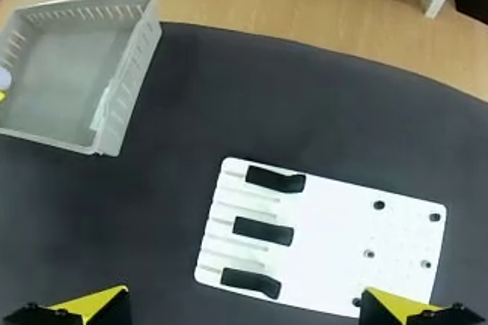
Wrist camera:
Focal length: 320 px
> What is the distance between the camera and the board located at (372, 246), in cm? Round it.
Relative to the camera, the board located at (372, 246) sits at a depth of 36 centimetres.
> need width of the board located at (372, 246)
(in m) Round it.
To fit around the board located at (372, 246), the fingers should spread 0.16 metres.
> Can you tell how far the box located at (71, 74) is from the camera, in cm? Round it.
The camera sees the box located at (71, 74) at a depth of 45 centimetres.
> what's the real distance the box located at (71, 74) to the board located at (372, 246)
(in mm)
From the box located at (71, 74) to the board located at (372, 246) it is 531 millimetres.
